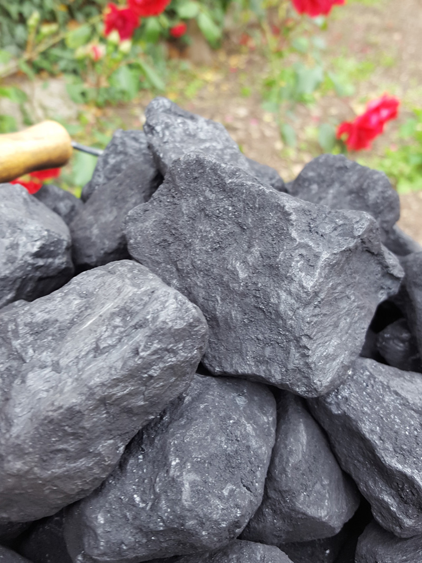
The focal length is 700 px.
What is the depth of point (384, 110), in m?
0.631
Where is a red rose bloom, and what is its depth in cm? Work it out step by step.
Location: (368, 123)
Edge pixels: (345, 143), (397, 99)
Apparent size = √((397 − 345)² + (143 − 99)²) = 68 px
True size ≈ 6.3 cm
Depth = focal length × true size / apparent size = 700 × 6.3 / 68 = 64.9 cm
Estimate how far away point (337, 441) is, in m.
0.377
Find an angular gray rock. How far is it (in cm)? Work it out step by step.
Location: (264, 272)
Edge pixels: (154, 195), (363, 339)
Apparent size = √((363 − 154)² + (339 − 195)²) = 254 px
True size ≈ 13.0 cm
Depth = focal length × true size / apparent size = 700 × 13.0 / 254 = 35.8 cm
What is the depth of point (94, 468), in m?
0.332
